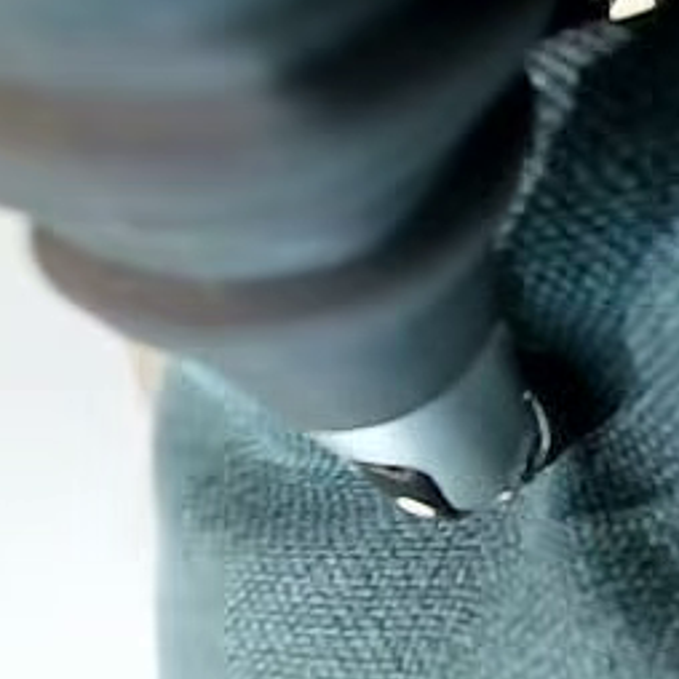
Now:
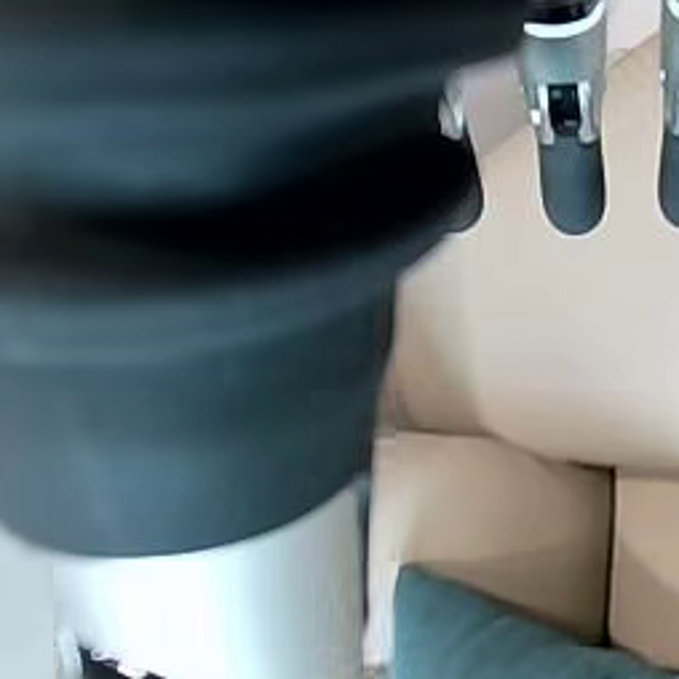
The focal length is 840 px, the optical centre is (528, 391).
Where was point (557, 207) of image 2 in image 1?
moved
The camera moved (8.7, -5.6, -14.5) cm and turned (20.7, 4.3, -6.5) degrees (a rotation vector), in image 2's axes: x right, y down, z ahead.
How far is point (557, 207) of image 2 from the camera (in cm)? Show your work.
Match in image 1: it moved, so can't triangulate
Estimated depth ≈ 19.2 cm
